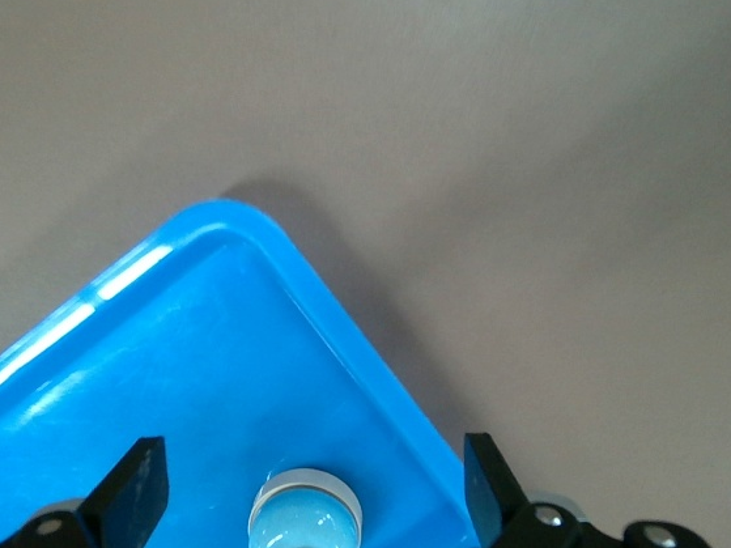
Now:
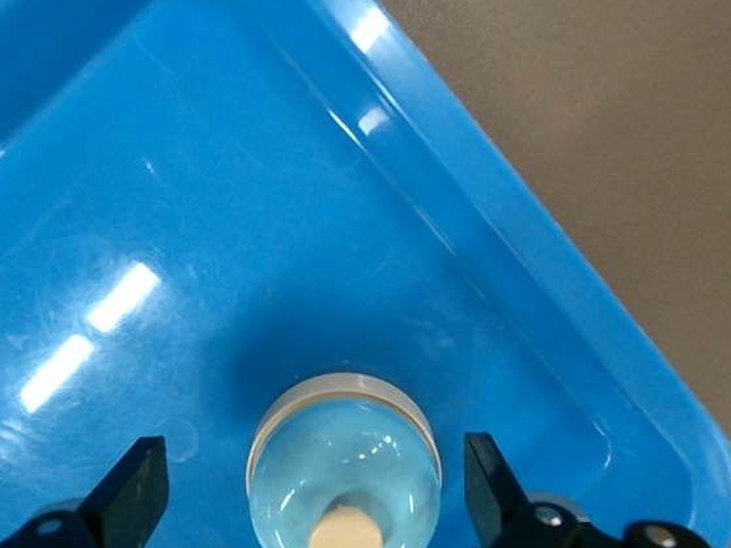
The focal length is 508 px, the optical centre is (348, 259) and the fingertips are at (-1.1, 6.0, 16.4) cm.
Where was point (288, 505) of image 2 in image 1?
out of view
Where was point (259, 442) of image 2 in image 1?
[256, 507]
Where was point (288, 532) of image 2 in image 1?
out of view
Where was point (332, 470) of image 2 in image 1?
[295, 532]
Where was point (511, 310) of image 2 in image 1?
[412, 447]
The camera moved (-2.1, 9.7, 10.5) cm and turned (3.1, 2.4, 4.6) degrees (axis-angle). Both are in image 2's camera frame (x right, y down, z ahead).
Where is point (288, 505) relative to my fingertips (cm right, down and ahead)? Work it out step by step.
In image 1: out of view, so can't triangulate
Depth by eye ≈ 14.5 cm
Right of the camera = (x − centre x) × depth ÷ focal length = (288 − 348) × 14.5 ÷ 508 = -1.7 cm
Down from the camera = (y − centre y) × depth ÷ focal length = (505 − 259) × 14.5 ÷ 508 = 7.0 cm
Offset = (right, down, depth) − fingertips = (-1.7, 7.0, 14.5) − (-1.1, 6.0, 16.4) = (-0.6, 1.0, -1.9) cm
Between the fingers? yes
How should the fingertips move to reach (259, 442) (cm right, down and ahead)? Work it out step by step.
In image 1: (256, 507)
Lens distortion: small
Without the rotation = (256, 507) rotated by (-3.1, -2.4, -4.6) degrees = (253, 552)
Shift in y = 552 − 442 = 110 px
Pixels from centre = 552 − 259 = 293 px
Depth = (focal length × move down − pixels from centre × move ahead) ÷ shift = (508 × 9.7 − 293 × 10.5) ÷ 110 = (4927.6 − 3076.5) ÷ 110 = 1851.1 ÷ 110 = 16.8 cm
Right of the camera = (x − centre x) × depth ÷ focal length = (259 − 348) × 16.8 ÷ 508 = -2.9 cm
Down from the camera = (y − centre y) × depth ÷ focal length = (442 − 259) × 16.8 ÷ 508 = 6.1 cm
Offset = (right, down, depth) − fingertips = (-2.9, 6.1, 16.8) − (-1.1, 6.0, 16.4) = (-1.8, 0.1, 0.4) cm
Between the fingers? yes
